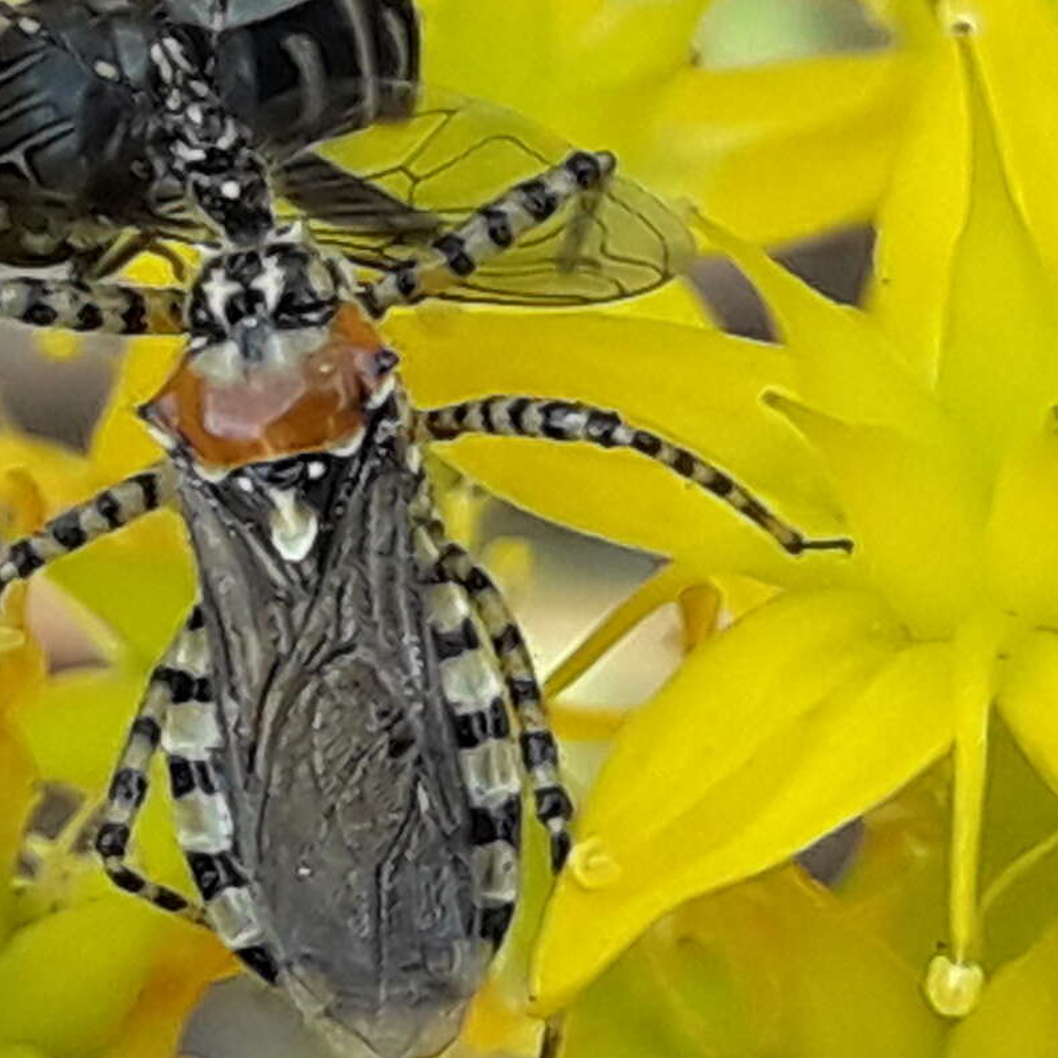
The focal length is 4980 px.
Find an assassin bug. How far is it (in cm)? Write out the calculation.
Pixel: (331, 605)
Opposite edges: (175, 40), (380, 1054)
Size in the image = √((380 − 175)² + (1054 − 40)²) = 1035 px
Real size ≈ 1.0 cm
Depth = focal length × real size ÷ size in the image = 4980 × 1.0 ÷ 1035 = 4.8 cm
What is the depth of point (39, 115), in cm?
5.1
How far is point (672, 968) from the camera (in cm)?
5.0
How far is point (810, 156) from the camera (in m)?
0.06
